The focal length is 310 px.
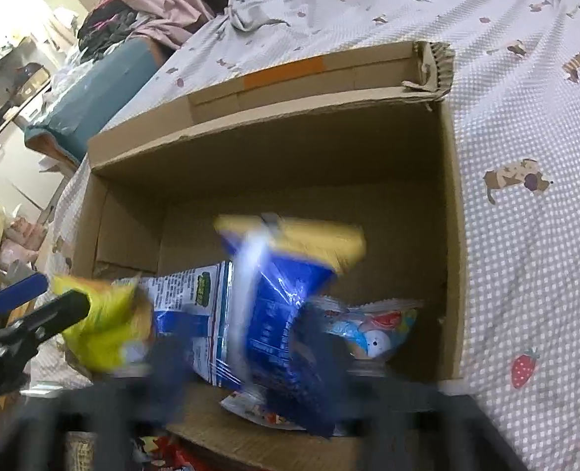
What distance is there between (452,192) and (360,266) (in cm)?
11.2

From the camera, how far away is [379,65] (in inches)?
10.51

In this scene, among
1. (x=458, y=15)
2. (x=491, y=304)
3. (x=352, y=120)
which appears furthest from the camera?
(x=458, y=15)

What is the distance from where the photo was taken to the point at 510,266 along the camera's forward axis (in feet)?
0.625

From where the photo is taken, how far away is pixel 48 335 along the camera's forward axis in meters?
0.114

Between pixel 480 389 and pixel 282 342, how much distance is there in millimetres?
161

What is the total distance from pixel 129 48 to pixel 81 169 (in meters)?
0.397

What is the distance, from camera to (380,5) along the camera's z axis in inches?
20.72

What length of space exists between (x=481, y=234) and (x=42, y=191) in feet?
9.284

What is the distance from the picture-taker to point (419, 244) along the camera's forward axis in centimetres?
20.7

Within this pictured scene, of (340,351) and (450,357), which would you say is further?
(450,357)

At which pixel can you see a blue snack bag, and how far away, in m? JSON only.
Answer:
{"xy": [276, 302], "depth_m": 0.097}

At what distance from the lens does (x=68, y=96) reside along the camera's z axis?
42.7 centimetres

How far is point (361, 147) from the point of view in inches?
6.96

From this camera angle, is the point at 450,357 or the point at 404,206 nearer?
the point at 450,357

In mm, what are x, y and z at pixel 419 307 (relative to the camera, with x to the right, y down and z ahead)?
(89, 48, 191)

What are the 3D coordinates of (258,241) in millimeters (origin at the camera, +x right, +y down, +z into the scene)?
(-11, 2, 108)

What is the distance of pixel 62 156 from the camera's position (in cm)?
42.6
